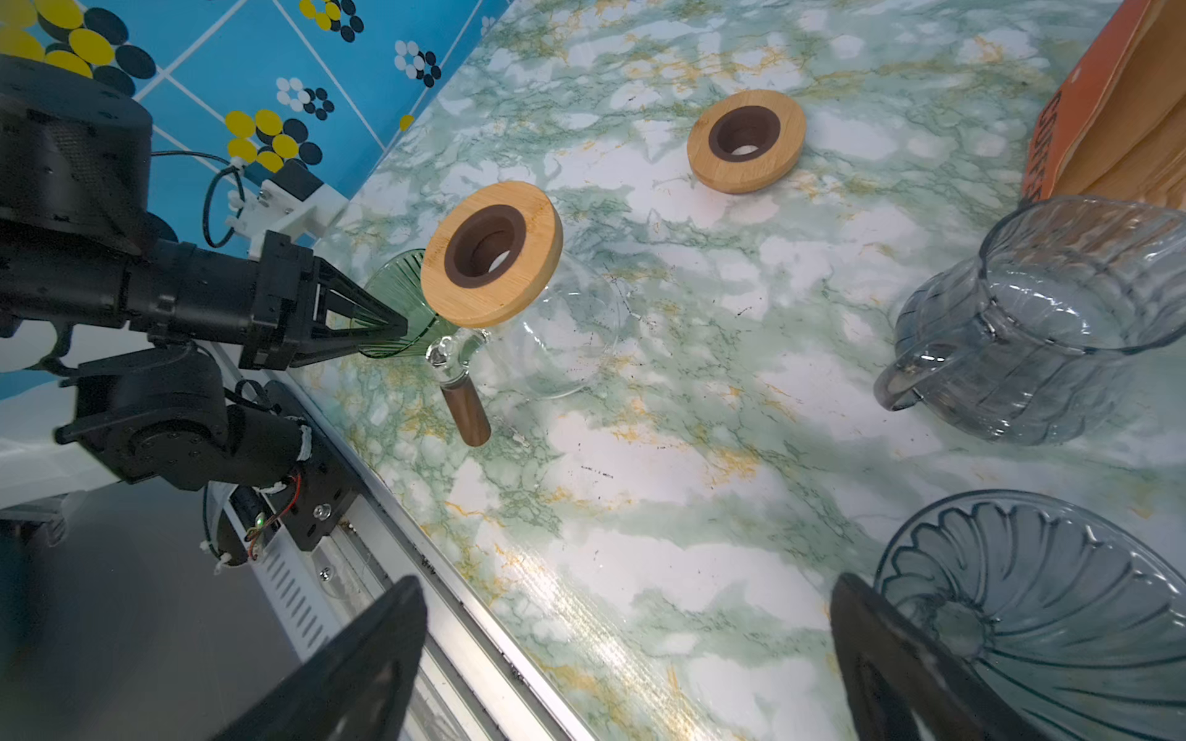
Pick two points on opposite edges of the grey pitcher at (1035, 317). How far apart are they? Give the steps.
Actual span ≈ 12.1 cm
Endpoints: (1019, 443), (1050, 200)
Apparent span = sqrt((1050 - 1019)^2 + (443 - 200)^2) = 245 px
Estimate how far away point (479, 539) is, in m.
0.325
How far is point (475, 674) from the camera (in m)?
0.289
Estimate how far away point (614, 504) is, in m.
0.302
